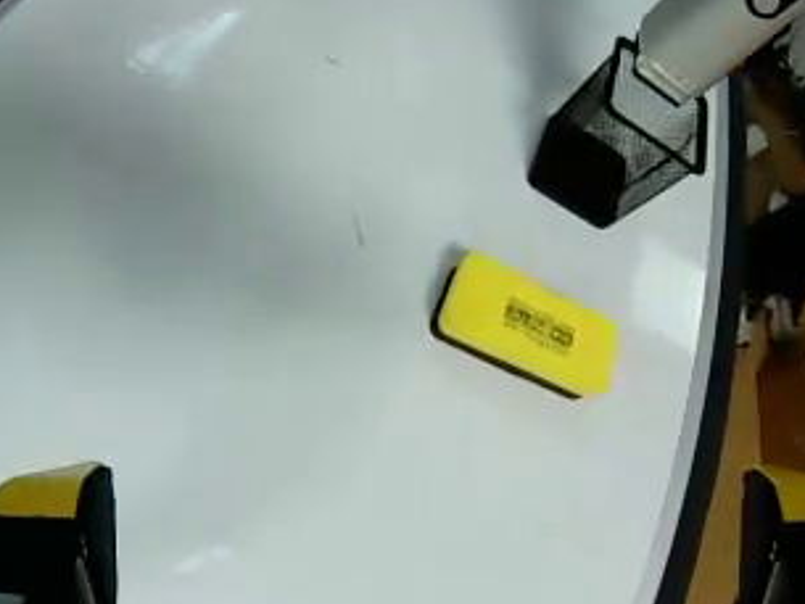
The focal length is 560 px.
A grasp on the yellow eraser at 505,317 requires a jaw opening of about 5 centimeters.
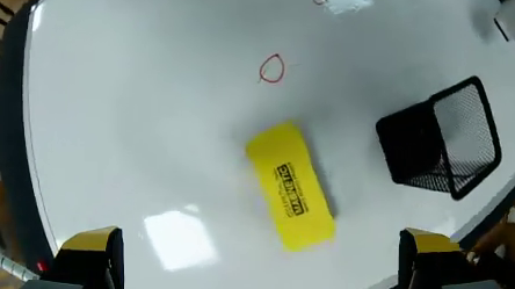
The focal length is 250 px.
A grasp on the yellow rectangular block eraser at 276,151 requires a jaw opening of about 5 centimeters.
